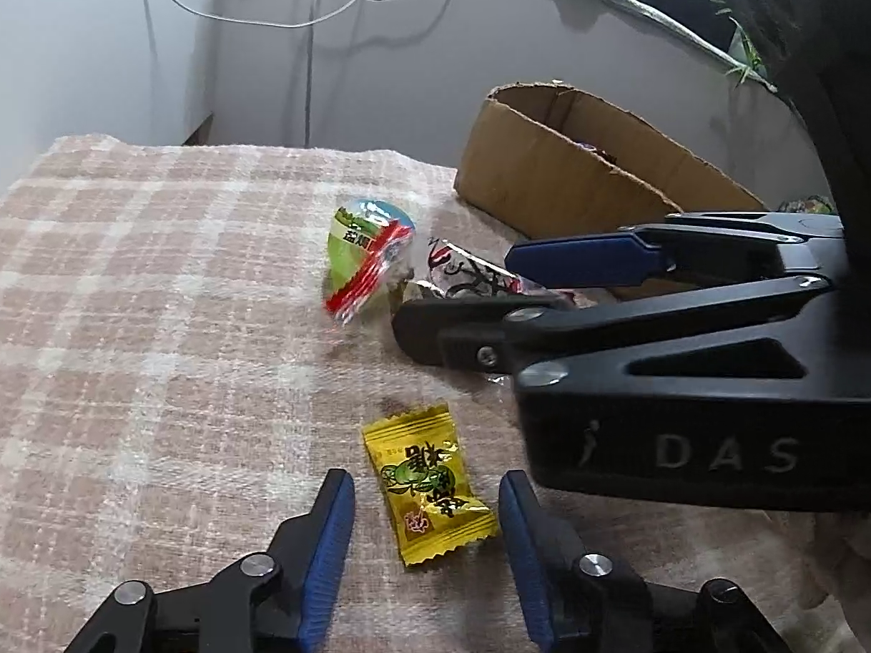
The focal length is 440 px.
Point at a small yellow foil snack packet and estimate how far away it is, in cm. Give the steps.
Pixel: (417, 453)
Endpoints: (386, 496), (465, 467)
Span in the image = sqrt((465 - 386)^2 + (496 - 467)^2) = 84 px
True span ≈ 2.4 cm
Depth = focal length * true span / span in the image = 440 * 2.4 / 84 = 12.6 cm
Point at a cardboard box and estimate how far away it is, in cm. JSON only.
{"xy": [525, 169], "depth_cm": 19.4}
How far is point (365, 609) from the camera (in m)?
0.099
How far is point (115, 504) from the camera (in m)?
0.095
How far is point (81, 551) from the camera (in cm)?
8.4
